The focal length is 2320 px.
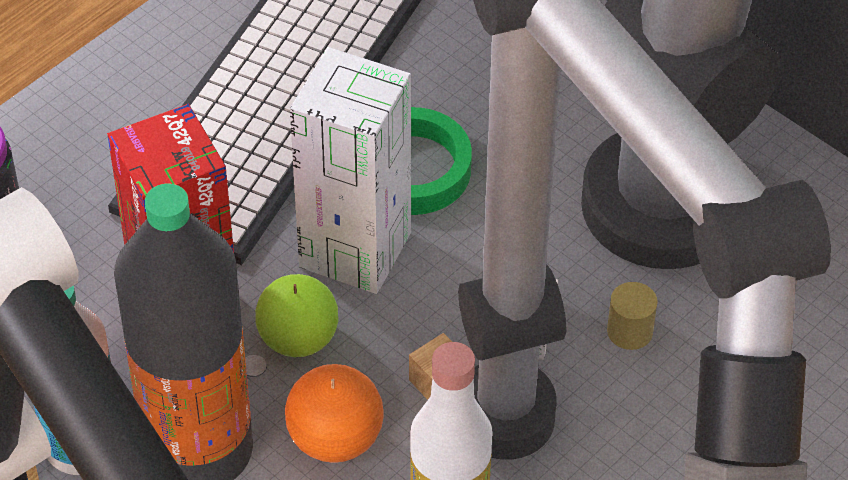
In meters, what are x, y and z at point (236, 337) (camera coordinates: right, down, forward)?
(-0.138, 0.072, 1.715)

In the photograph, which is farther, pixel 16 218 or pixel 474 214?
pixel 474 214

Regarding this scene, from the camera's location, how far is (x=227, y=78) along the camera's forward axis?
6.820 feet

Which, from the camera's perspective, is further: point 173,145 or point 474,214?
point 474,214

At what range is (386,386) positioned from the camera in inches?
74.56

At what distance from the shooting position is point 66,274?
4.385 feet

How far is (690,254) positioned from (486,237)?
331 millimetres

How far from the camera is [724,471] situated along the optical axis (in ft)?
4.643

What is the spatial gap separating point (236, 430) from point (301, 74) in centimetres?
41.5

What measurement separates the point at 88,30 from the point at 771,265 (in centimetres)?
205.2

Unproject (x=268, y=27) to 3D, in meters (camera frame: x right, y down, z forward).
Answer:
(-0.142, -0.194, 2.120)

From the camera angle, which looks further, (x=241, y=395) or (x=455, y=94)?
(x=455, y=94)

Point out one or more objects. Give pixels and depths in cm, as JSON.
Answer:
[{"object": "coin", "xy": [255, 365], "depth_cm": 190.3}, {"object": "cylinder", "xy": [632, 315], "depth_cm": 188.7}]

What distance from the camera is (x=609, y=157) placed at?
78.77 inches

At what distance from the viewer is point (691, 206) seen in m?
1.433

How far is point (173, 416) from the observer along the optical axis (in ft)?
5.729

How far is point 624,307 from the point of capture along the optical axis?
1.892 meters

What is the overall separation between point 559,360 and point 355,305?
178 millimetres
